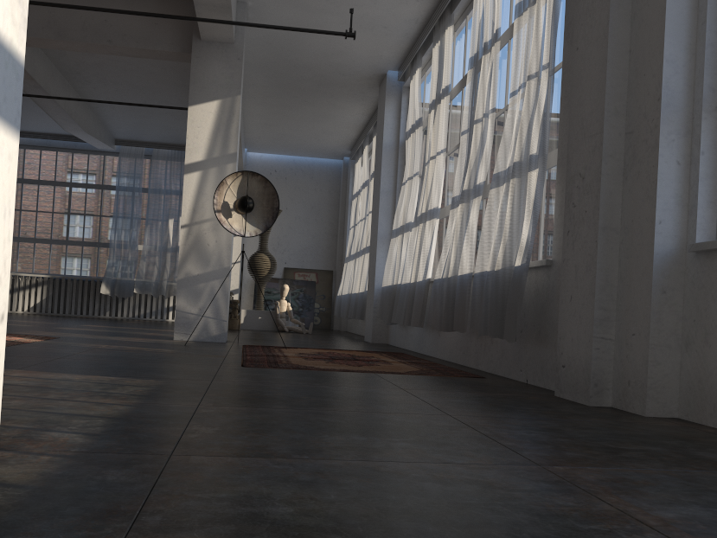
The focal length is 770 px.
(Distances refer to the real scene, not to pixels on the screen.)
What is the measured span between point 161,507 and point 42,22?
8603mm

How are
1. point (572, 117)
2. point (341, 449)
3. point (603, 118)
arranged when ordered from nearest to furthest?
point (341, 449)
point (603, 118)
point (572, 117)

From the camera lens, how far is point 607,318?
417cm

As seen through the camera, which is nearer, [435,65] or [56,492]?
[56,492]

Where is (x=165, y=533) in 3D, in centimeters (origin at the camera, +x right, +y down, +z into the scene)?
(-36, 50, 143)

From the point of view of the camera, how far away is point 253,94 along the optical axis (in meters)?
12.9

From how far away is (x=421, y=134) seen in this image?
32.3 ft

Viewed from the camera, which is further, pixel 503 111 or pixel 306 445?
pixel 503 111

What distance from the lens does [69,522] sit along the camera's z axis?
146 centimetres

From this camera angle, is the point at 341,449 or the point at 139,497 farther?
the point at 341,449

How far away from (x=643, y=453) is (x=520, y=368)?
2.95 meters

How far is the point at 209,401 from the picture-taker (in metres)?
3.40

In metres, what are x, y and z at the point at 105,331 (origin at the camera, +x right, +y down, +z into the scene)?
(-3.27, 0.81, 9.88)

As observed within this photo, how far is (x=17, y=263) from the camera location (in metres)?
17.0

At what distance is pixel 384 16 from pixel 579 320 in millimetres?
5959

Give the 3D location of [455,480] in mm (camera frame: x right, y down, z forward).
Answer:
(261, 568, 2037)

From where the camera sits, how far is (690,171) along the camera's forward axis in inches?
152

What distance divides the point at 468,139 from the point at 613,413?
3988mm

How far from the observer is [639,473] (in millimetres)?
2282

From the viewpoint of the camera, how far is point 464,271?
6.63 m

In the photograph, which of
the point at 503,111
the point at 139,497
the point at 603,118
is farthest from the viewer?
the point at 503,111

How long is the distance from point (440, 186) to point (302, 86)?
15.8 feet

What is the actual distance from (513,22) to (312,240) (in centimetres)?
1159
